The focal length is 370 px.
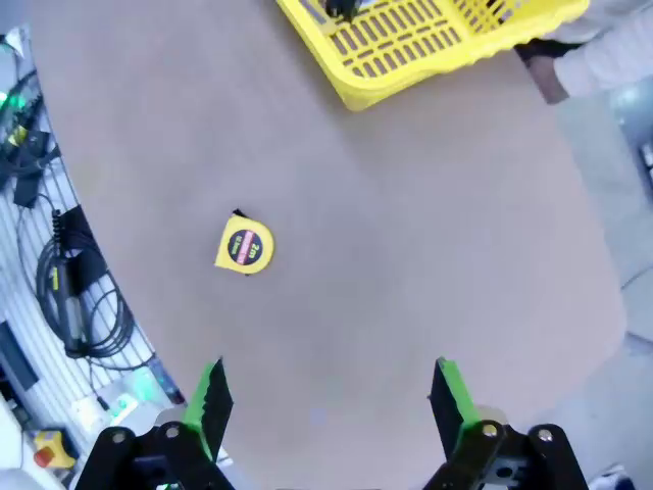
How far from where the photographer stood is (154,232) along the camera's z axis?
0.414m

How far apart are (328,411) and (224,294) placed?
0.192 metres

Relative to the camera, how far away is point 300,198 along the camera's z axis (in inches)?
16.14

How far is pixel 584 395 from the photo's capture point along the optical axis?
1405mm

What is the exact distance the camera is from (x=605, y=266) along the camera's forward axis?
412 mm

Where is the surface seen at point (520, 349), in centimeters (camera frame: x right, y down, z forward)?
(25.2, 12.4, 42.5)

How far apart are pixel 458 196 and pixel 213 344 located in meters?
0.339

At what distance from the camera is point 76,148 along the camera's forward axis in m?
0.405

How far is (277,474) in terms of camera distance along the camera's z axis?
442mm

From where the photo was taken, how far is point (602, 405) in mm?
1411

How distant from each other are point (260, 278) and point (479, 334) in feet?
0.893

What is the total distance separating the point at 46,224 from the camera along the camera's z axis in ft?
1.823

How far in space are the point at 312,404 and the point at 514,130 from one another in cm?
42.1

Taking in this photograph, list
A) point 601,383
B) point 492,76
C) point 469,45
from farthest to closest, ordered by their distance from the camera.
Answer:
point 601,383
point 492,76
point 469,45

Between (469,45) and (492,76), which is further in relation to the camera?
(492,76)

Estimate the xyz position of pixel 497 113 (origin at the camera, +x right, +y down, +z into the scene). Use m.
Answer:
(0.208, -0.171, 0.397)

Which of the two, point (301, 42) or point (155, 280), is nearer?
point (301, 42)

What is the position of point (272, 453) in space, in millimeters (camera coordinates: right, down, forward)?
(-71, 264, 439)

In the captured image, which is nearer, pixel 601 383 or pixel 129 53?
pixel 129 53

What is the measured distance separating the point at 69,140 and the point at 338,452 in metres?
0.554

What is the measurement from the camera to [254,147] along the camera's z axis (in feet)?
1.329

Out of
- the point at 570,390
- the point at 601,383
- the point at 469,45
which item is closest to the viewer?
the point at 469,45

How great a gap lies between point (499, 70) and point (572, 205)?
197 millimetres
